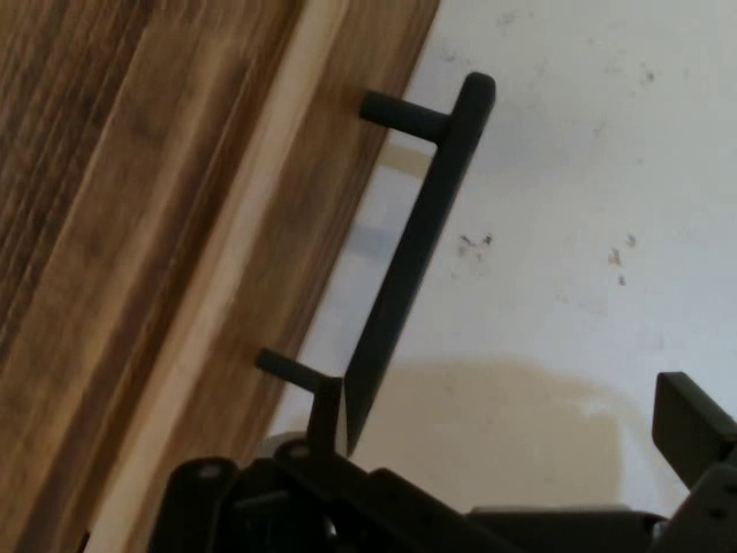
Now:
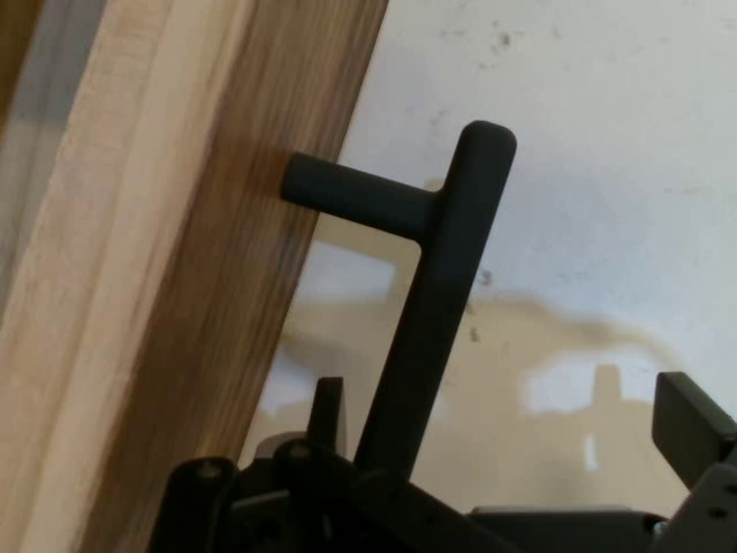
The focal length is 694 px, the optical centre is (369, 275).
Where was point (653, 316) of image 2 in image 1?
out of view
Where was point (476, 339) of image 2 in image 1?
[622, 282]
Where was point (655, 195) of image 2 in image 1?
out of view
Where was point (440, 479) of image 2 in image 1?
[590, 377]
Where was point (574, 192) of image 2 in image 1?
[699, 184]
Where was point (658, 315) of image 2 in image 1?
out of view
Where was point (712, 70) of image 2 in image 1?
out of view
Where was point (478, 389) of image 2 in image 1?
[622, 317]
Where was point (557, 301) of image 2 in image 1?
[684, 258]
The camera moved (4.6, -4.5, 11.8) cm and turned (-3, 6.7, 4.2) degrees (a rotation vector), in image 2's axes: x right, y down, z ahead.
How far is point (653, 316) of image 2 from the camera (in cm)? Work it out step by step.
Same point in image 1: out of view, so can't triangulate
Estimated depth ≈ 23.4 cm
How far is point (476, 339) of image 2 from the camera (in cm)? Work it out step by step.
Same point in image 1: (622, 282)
Lens distortion: small
Corrected for the turn = (622, 282) rotated by (3, -6.7, -4.2) degrees = (532, 231)
Parallax in y = 231 - 339 = -108 px
Pixels from centre = 231 - 275 = -44 px
Depth = (focal length · move down - pixels from centre · move ahead) / parallax = (694 · (-4.5) - (-44) · 11.8) / (-108) = (-3123 - (-519.2)) / (-108) = -2603.8 / (-108) = 24.1 cm
